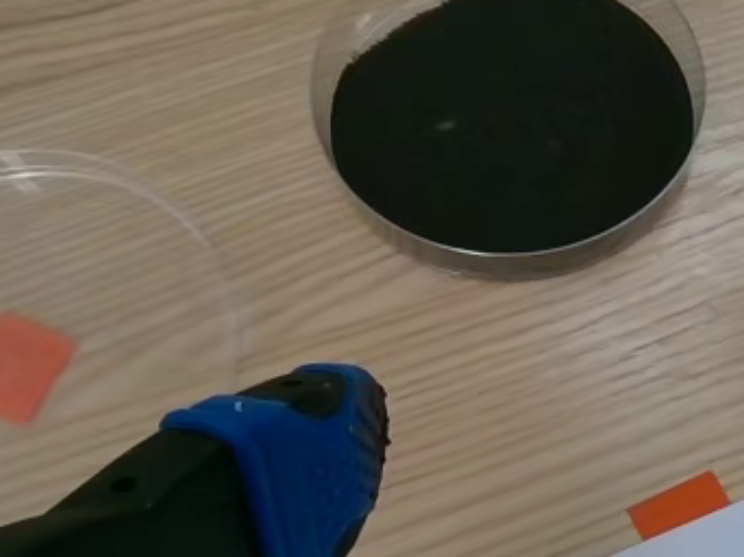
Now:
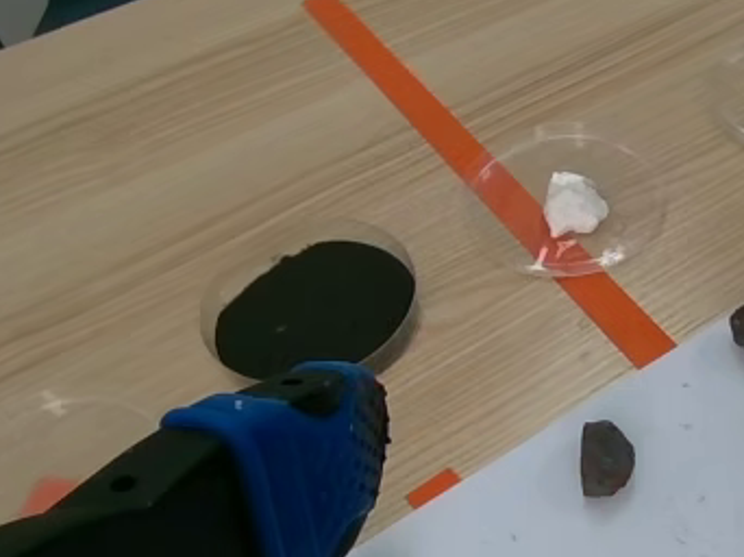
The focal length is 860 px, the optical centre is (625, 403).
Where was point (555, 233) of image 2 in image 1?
out of view
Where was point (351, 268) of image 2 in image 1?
[580, 38]
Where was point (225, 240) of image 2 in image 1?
out of view
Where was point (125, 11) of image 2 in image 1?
out of view
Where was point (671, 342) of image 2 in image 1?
out of view
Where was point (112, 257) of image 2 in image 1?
out of view
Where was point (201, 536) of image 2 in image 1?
on the gripper
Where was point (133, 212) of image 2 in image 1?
out of view
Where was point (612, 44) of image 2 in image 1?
out of view
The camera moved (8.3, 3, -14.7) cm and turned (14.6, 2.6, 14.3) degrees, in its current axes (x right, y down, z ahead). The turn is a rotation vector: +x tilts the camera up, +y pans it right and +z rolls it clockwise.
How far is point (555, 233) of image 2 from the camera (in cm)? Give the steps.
Same point in image 1: out of view, so can't triangulate
Depth ≈ 37.1 cm
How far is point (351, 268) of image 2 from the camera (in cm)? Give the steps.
Same point in image 1: (580, 38)
Lens distortion: small
Without the rotation = (580, 38) rotated by (-14.6, -2.6, -14.3) degrees = (488, 298)
Shift in x = 488 − 351 = 137 px
Pixels from centre = 488 − 625 = -137 px
Depth = (focal length × move right − pixels from centre × move ahead) / shift = (860 × 8.3 − (-137) × (-14.7)) / 137 = (7138 − 2013.9) / 137 = 5124.1 / 137 = 37.4 cm
